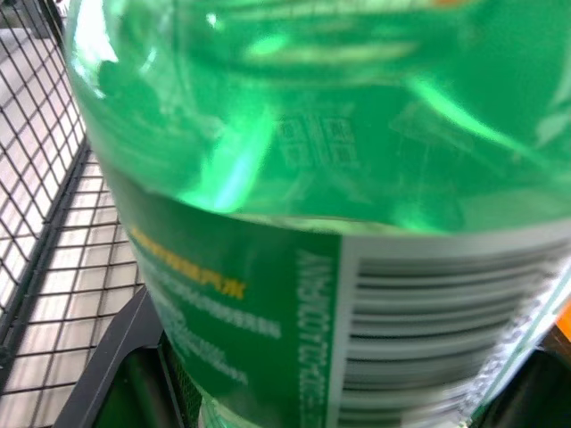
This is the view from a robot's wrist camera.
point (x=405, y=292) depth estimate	38 mm
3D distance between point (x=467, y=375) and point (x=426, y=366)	8 mm
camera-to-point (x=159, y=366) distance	64 mm
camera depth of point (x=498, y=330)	42 mm
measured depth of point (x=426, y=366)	42 mm
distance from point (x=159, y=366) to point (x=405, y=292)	49 mm
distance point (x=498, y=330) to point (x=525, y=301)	5 mm
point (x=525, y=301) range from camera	41 mm
